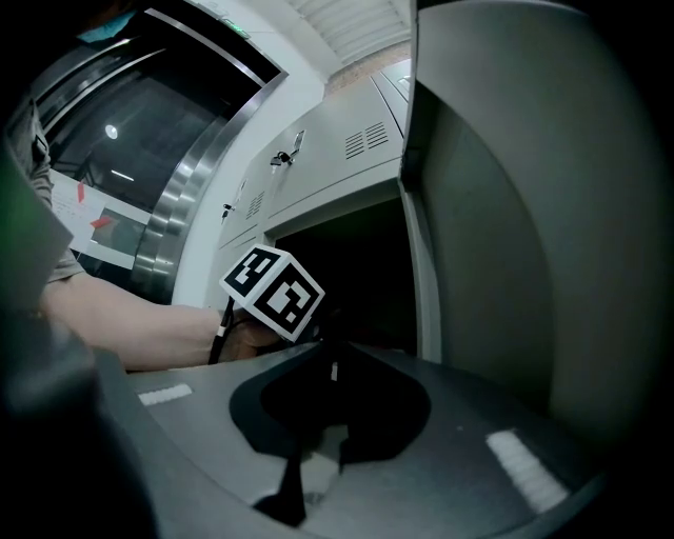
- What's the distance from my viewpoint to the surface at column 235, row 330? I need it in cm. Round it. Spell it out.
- fifteen centimetres
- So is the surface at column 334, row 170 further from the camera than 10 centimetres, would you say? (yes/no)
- yes
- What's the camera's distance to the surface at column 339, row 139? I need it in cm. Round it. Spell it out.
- twenty-four centimetres
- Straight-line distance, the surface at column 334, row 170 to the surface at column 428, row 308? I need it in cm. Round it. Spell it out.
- twenty-two centimetres
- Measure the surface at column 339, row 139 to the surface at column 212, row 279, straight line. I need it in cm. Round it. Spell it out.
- fifty centimetres
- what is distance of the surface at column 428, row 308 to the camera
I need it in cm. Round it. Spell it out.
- eleven centimetres
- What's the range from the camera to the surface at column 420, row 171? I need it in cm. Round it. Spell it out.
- thirteen centimetres
